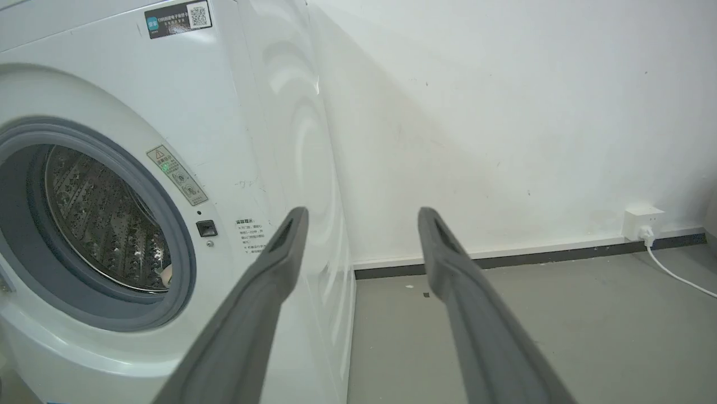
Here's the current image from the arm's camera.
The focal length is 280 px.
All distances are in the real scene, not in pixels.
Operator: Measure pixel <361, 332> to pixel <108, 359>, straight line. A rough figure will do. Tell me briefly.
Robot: It's about 54cm.
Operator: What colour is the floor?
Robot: The floor is grey.
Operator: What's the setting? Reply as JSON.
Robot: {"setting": "indoor room with a washing machine beside a wall"}
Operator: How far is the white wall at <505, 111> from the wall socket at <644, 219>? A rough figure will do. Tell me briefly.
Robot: About 56cm.
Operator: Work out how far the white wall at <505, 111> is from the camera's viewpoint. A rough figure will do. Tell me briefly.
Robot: Its depth is about 75cm.
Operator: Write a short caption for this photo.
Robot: A gripper faces a wall next to a front-loading washer with its drum exposed.
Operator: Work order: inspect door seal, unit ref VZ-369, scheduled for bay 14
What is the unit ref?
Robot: VZ-369
